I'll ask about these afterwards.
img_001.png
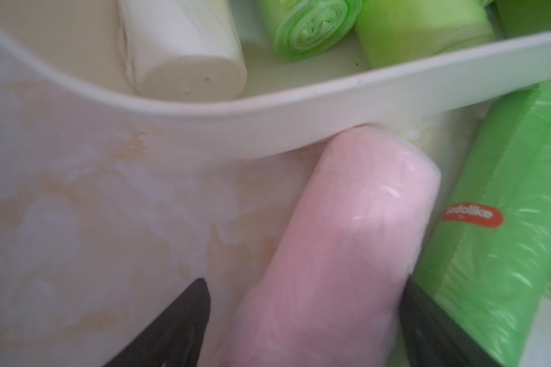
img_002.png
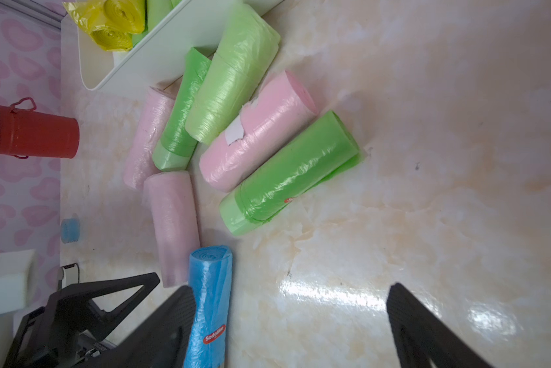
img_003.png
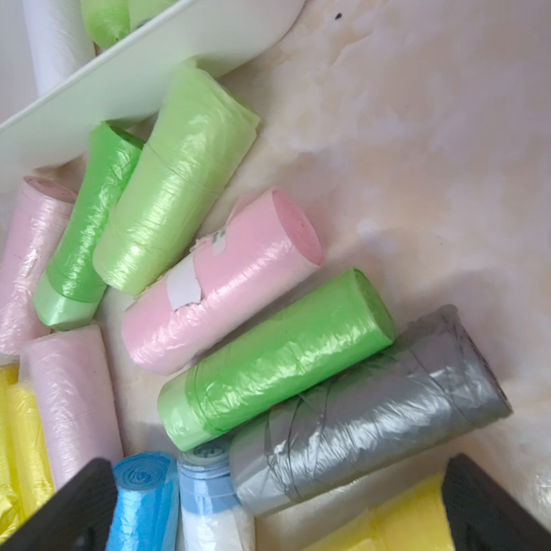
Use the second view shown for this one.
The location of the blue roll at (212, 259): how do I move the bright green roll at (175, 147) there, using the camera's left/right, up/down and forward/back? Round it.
6 cm right; 12 cm down; 3 cm back
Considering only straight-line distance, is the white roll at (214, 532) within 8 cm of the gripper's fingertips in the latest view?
No
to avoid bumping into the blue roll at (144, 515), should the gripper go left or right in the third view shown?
Right
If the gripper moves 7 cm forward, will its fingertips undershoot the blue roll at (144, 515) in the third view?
Yes
